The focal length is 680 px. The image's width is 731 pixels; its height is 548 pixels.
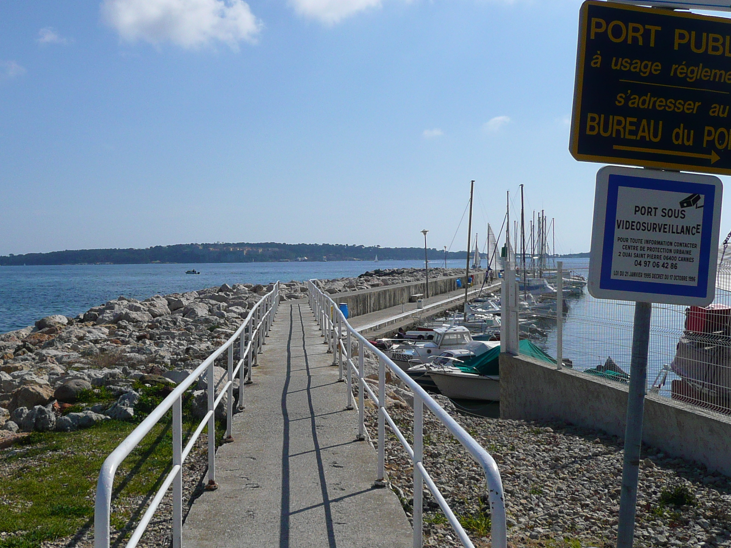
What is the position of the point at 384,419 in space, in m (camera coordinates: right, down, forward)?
(0.14, 1.20, 5.68)

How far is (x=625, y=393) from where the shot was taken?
8.48m

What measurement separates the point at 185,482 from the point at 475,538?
2.52 metres

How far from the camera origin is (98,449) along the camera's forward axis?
7.28 meters

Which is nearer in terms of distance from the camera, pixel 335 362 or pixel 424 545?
pixel 424 545

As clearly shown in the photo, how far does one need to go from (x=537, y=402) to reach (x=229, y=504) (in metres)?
6.55

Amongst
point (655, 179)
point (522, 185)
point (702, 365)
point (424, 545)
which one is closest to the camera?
point (655, 179)

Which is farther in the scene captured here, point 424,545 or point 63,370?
point 63,370

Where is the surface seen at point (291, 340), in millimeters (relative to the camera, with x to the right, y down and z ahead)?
(-1765, 1581, 15983)

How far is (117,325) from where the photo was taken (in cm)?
2258

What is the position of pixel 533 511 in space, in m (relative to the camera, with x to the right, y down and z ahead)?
(1.47, 2.10, 6.23)

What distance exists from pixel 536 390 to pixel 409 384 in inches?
255

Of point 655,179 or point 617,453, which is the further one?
point 617,453

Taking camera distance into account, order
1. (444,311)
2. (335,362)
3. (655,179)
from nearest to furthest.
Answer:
(655,179) < (335,362) < (444,311)

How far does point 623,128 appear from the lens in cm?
298

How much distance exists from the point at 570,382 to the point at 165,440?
552 centimetres

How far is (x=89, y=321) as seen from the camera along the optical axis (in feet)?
87.5

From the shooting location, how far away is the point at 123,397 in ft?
30.4

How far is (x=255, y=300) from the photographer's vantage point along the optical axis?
29904mm

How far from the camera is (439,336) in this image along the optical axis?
2144 cm

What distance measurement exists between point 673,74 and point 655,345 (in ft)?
18.8

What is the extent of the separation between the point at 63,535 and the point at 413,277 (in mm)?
54869

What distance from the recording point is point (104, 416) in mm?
8769
